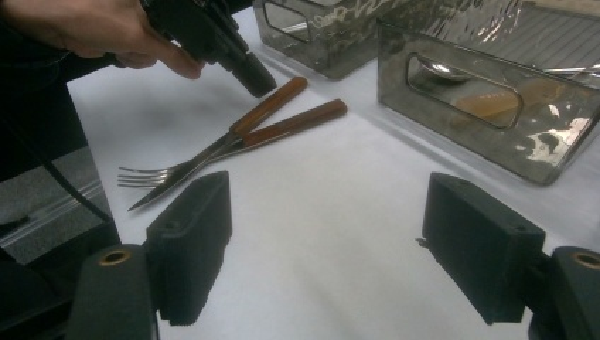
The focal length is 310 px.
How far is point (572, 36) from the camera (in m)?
0.307
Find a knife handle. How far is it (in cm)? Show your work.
Location: (319, 115)
Edges: (244, 145), (344, 105)
Size in pixels = sqrt((344 - 244)^2 + (145 - 105)^2) = 108 px
Physical size ≈ 9.6 cm
Depth = focal length * physical size / size in pixels = 310 * 9.6 / 108 = 27.6 cm
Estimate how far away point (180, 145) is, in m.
0.292
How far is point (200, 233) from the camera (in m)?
0.076
